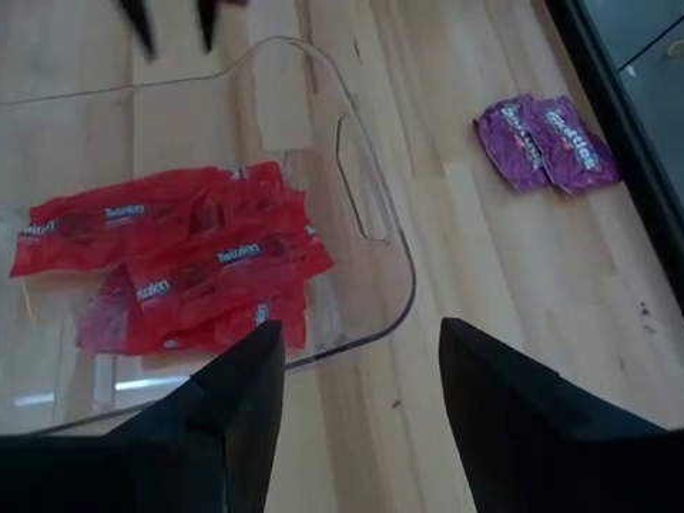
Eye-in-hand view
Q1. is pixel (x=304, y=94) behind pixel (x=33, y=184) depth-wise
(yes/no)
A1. Yes.

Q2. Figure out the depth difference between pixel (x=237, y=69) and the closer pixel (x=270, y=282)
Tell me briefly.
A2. Pixel (x=237, y=69) is farther by 0.098 m.

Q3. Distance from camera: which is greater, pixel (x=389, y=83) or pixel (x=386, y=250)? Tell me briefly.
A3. Pixel (x=389, y=83) is further.

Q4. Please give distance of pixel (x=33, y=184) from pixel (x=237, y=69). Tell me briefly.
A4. Close to 0.174 m.

